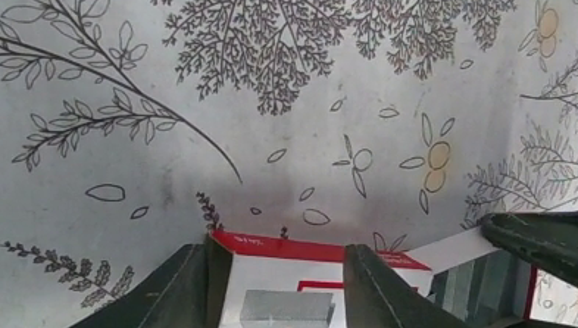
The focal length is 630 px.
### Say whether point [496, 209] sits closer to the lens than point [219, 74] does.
No

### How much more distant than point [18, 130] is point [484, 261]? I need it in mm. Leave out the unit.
80

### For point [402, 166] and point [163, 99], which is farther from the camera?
point [402, 166]

